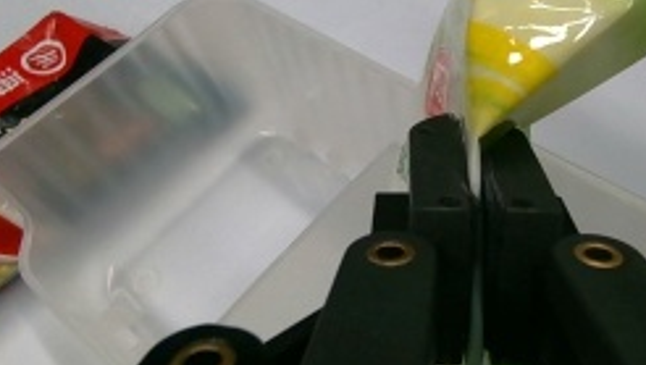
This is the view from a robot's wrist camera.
[request] Would you say the spot at pixel <437, 200> lies more than 200 mm from where the camera is? Write 1 for yes and 0 for no.
[reply] 0
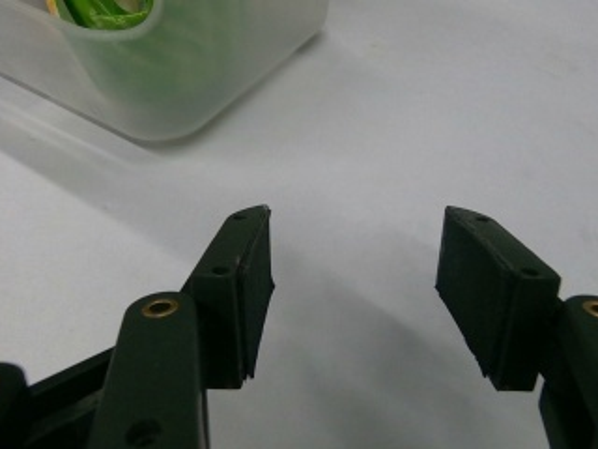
[request] Would you say the spot at pixel <180, 266> lies more than 280 mm from where the camera is? Write 1 for yes and 0 for no.
[reply] 0
